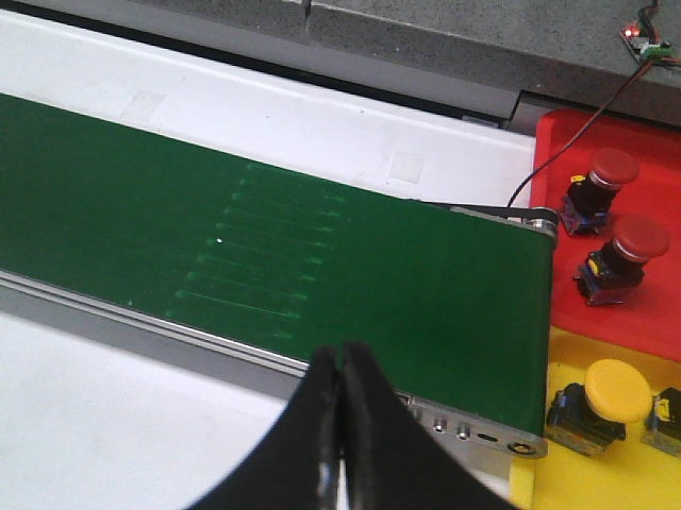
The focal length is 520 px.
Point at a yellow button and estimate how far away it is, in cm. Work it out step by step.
Position in the image: (618, 392)
Edge pixels: (585, 391), (650, 391)
Size in the image = 650 - 585 = 65 px
Physical size ≈ 3.6 cm
Distance from the camera = focal length × physical size / size in the image = 520 × 3.6 / 65 = 28.8 cm
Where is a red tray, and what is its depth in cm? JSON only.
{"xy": [644, 324], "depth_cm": 41.6}
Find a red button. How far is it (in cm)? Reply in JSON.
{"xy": [642, 238], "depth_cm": 37.0}
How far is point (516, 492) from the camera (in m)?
0.323
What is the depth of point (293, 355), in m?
0.314
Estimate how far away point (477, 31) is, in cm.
48.9
